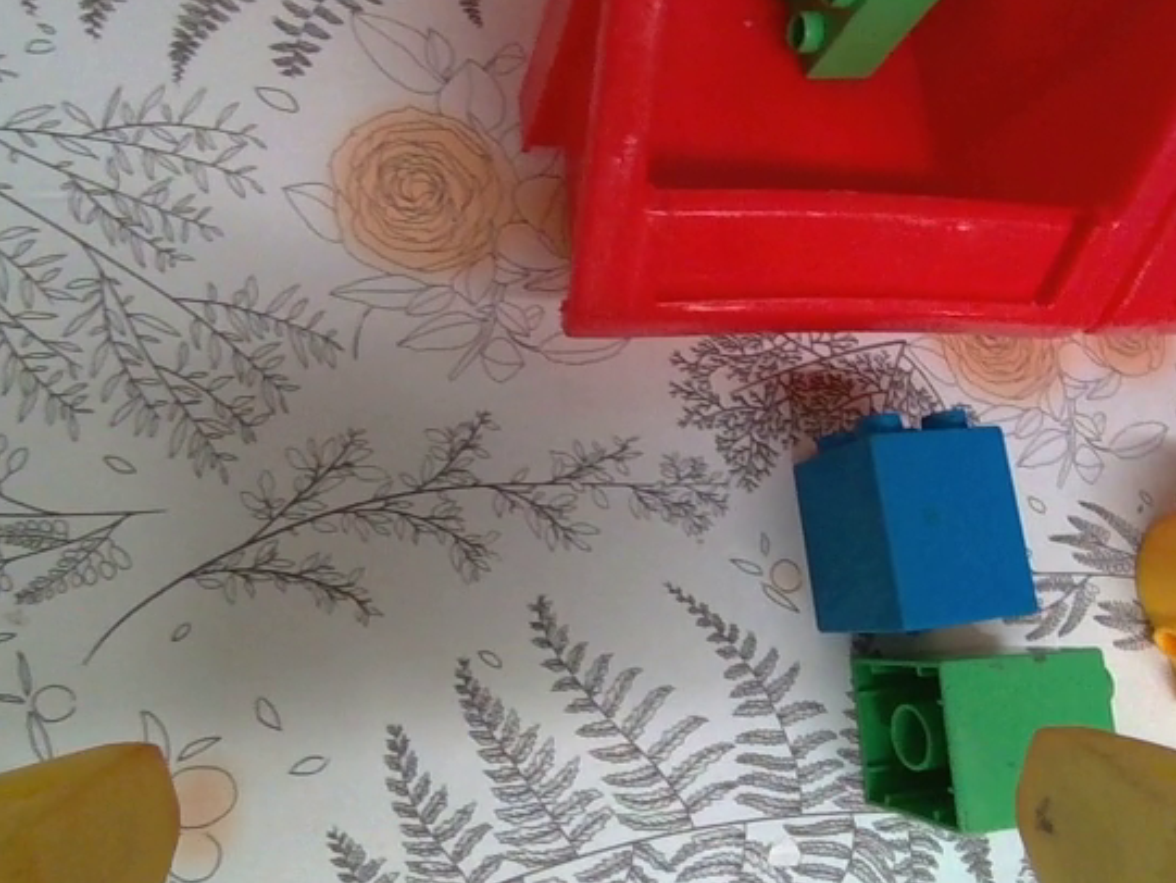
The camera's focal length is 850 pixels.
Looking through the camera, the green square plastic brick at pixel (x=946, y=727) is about 16 centimetres away.
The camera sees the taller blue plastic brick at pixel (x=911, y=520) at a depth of 16 centimetres.
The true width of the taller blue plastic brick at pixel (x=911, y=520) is 4 centimetres.
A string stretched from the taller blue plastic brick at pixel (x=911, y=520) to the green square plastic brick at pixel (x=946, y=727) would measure 4 centimetres.
